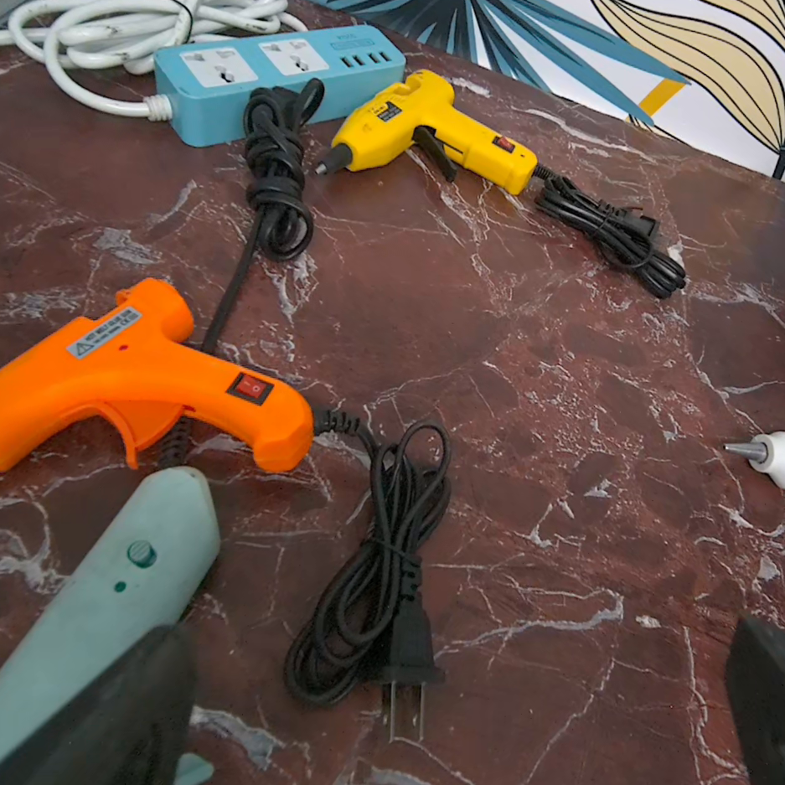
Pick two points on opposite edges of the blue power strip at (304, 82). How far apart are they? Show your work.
Physical size: about 15.4 cm
Endpoints: (169, 98), (404, 71)
Size in the image = sqrt((404 - 169)^2 + (98 - 71)^2) = 237 px
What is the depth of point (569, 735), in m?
0.215
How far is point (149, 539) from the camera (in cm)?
18.8
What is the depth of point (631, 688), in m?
0.231
